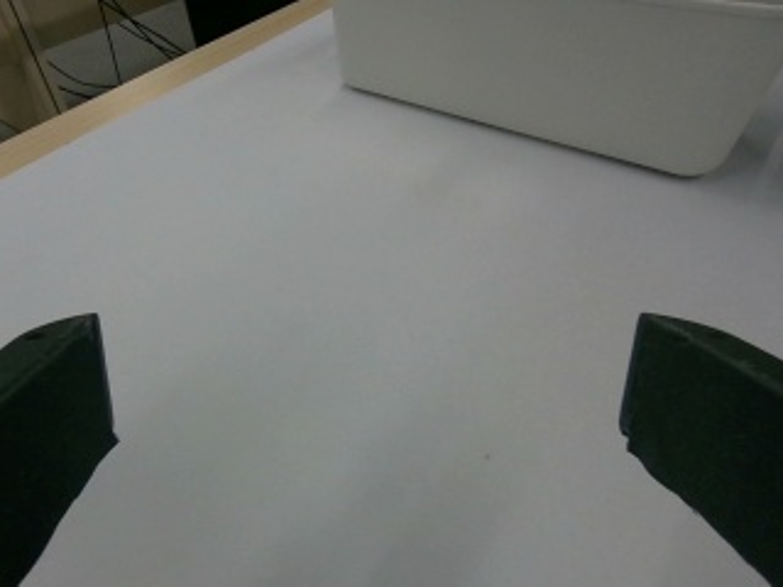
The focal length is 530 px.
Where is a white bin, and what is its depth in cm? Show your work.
Pixel: (630, 79)
Edges: (363, 88), (767, 88)
Size in pixels = 767 - 363 = 404 px
True size ≈ 24.1 cm
Depth = focal length * true size / size in pixels = 530 * 24.1 / 404 = 31.6 cm
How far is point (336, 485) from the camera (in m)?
0.195
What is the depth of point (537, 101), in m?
0.328
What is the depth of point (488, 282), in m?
0.265
